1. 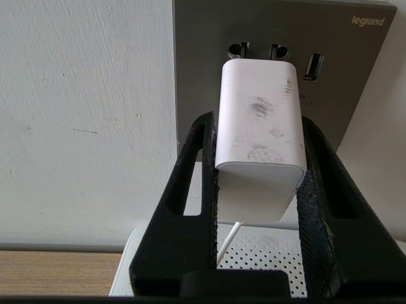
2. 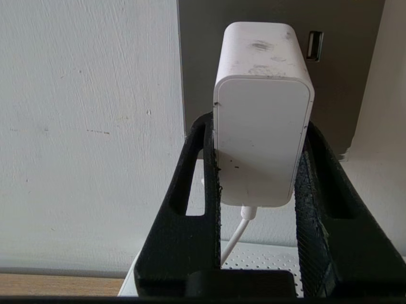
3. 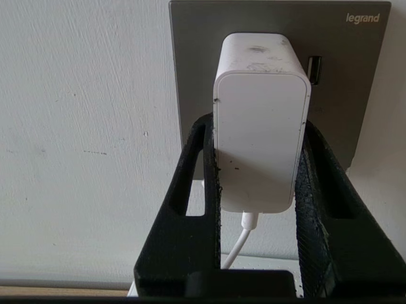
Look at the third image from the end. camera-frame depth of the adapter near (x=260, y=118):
10.8 centimeters
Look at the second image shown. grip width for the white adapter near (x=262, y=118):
3.1 centimeters
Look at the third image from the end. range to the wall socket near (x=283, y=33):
12.6 centimeters
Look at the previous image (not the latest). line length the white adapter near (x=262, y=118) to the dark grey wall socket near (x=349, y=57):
6.8 centimeters
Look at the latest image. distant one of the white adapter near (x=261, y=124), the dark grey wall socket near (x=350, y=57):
the dark grey wall socket
